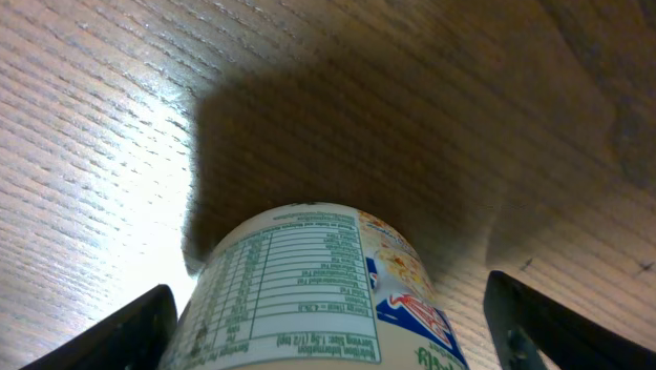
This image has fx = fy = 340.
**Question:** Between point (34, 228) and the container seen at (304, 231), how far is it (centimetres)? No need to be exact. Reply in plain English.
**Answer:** My estimate is 8 cm.

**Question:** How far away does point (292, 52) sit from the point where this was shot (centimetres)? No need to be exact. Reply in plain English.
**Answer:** I'd estimate 8 cm.

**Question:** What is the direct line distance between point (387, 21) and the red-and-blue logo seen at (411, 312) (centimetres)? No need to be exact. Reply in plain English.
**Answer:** The distance is about 6 cm.

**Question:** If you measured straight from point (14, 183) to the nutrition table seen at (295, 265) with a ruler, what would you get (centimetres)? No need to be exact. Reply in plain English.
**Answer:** Best guess: 8 cm.

